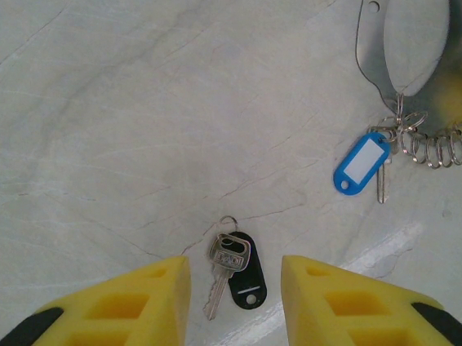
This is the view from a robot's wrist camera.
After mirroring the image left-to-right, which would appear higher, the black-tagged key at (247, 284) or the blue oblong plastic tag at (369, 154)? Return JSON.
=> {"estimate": "the blue oblong plastic tag"}
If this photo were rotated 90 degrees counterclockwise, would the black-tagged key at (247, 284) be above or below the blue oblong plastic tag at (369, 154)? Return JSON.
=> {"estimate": "below"}
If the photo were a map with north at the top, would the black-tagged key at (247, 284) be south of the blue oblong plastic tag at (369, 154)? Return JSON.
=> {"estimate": "yes"}
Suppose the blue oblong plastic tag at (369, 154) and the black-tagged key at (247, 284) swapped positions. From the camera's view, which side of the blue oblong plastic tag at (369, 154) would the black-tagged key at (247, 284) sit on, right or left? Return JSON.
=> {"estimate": "right"}
